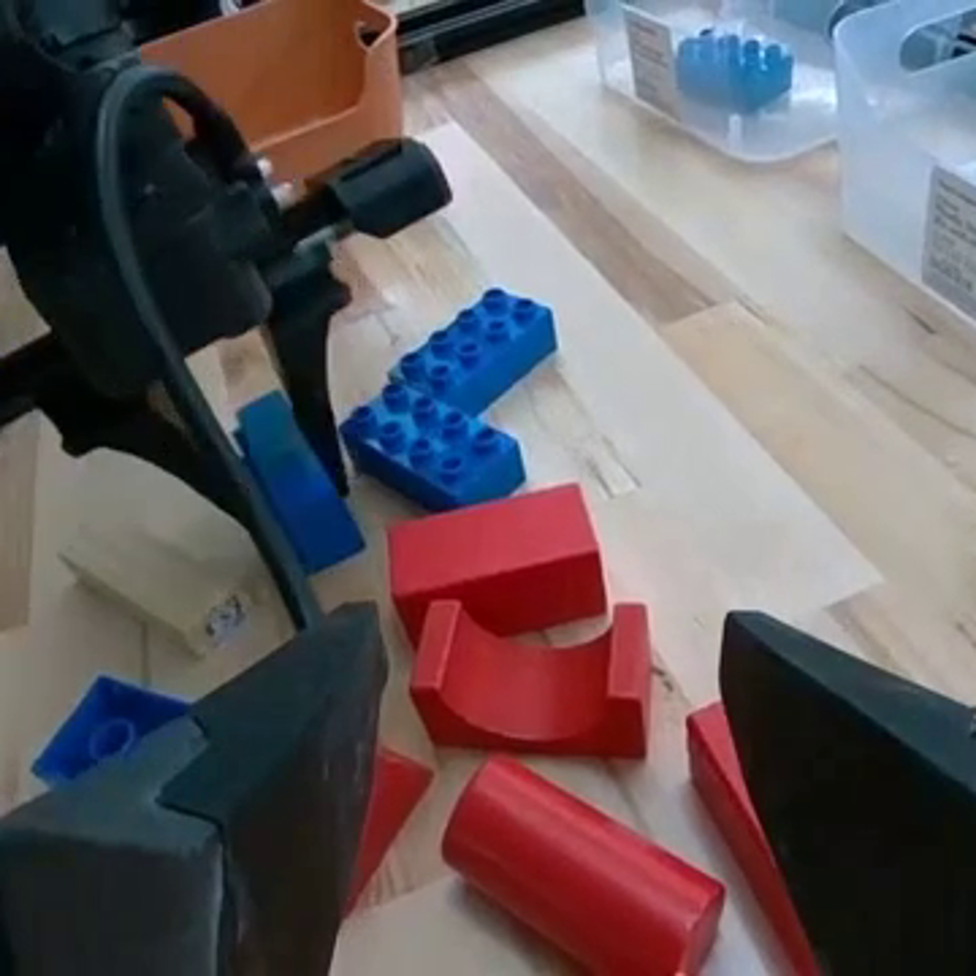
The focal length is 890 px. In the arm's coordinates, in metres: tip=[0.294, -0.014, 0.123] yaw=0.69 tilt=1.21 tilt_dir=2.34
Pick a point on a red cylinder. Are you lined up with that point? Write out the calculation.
Red cylinder: at (578, 877)
Going straight down, the gripper lands at: (649, 964)
Gap right in the image ≈ -0.012 m
Gap up in the image ≈ 0.018 m
Image right, in the arm's axes = (cos(yaw), sin(yaw)) = (cos(0.69), sin(0.69)) = (0.771, 0.637)
Image up, in the arm's axes = (-sin(yaw), cos(yaw)) = (-0.637, 0.771)
Move = gap right × image right + gap up × image up = -0.012 × (0.771, 0.637) + 0.018 × (-0.637, 0.771) = (-0.021, 0.006) m
Goal = tip + move = (0.294, -0.014) + (-0.021, 0.006) = (0.273, -0.008) m
Length of the move = √((-0.021)² + 0.006²) = 0.022 m
Lined up (within 0.02 m)? 0.022 ≥ 0.02, so no
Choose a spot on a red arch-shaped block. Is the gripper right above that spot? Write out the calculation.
Red arch-shaped block: at (511, 695)
Going straight down, the gripper lands at: (649, 964)
Gap right in the image ≈ -0.029 m
Gap up in the image ≈ 0.075 m
Image right, in the arm's axes = (cos(yaw), sin(yaw)) = (cos(0.69), sin(0.69)) = (0.771, 0.637)
Image up, in the arm's axes = (-sin(yaw), cos(yaw)) = (-0.637, 0.771)
Move = gap right × image right + gap up × image up = -0.029 × (0.771, 0.637) + 0.075 × (-0.637, 0.771) = (-0.070, 0.039) m
Goal = tip + move = (0.294, -0.014) + (-0.070, 0.039) = (0.224, 0.025) m
Length of the move = √((-0.070)² + 0.039²) = 0.080 m
Lined up (within 0.02 m)? 0.080 ≥ 0.02, so no
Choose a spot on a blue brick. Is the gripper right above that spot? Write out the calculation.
Blue brick: at (427, 448)
Going straight down, the gripper lands at: (649, 964)
Gap right in the image ≈ -0.053 m
Gap up in the image ≈ 0.173 m
Image right, in the arm's axes = (cos(yaw), sin(yaw)) = (cos(0.69), sin(0.69)) = (0.771, 0.637)
Image up, in the arm's axes = (-sin(yaw), cos(yaw)) = (-0.637, 0.771)
Move = gap right × image right + gap up × image up = -0.053 × (0.771, 0.637) + 0.173 × (-0.637, 0.771) = (-0.151, 0.100) m
Goal = tip + move = (0.294, -0.014) + (-0.151, 0.100) = (0.143, 0.086) m
Length of the move = √((-0.151)² + 0.100²) = 0.181 m
Lined up (within 0.02 m)? 0.181 ≥ 0.02, so no
